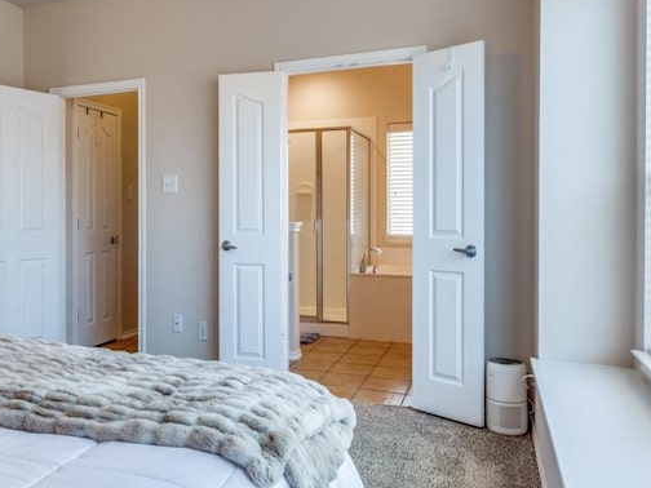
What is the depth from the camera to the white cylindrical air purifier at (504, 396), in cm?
293.0
